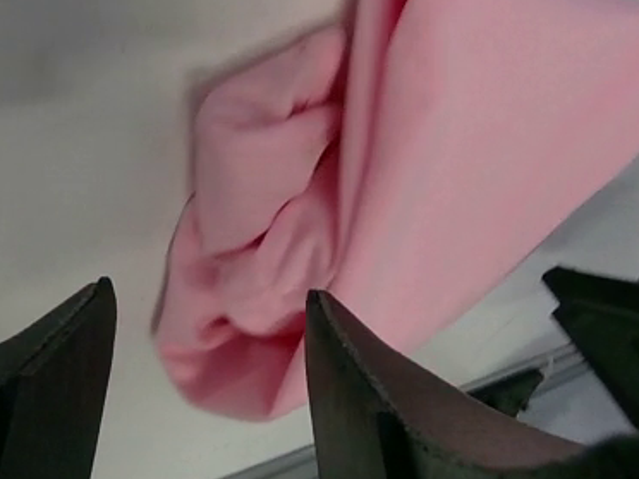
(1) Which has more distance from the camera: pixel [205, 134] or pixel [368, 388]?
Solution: pixel [205, 134]
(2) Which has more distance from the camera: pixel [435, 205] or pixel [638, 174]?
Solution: pixel [638, 174]
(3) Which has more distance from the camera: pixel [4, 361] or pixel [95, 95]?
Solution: pixel [95, 95]
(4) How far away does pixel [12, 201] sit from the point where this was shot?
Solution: 197 millimeters
